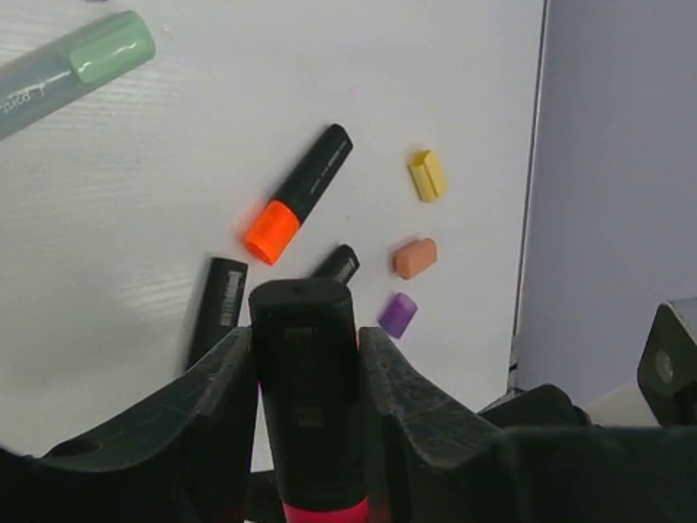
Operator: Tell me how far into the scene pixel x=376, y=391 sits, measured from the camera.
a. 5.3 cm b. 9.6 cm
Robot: b.
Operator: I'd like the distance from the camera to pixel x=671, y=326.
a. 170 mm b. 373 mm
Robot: a.
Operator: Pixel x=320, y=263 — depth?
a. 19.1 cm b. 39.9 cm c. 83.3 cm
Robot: b.
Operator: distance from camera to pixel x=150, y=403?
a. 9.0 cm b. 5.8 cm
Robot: a.
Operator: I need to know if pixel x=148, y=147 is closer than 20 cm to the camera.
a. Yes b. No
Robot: b.
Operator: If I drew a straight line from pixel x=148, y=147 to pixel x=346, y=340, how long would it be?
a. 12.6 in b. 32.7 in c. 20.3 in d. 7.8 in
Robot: d.
